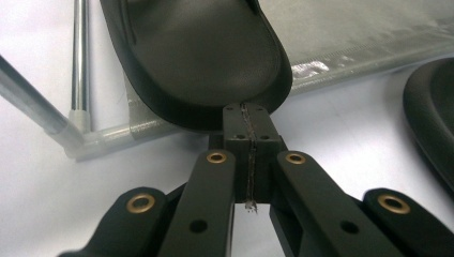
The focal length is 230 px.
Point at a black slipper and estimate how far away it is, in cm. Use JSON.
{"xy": [198, 53], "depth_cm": 12.9}
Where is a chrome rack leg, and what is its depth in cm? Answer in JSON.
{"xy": [80, 64], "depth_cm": 16.4}
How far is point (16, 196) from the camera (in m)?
0.12
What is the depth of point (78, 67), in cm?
16.3
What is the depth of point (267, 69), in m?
0.12
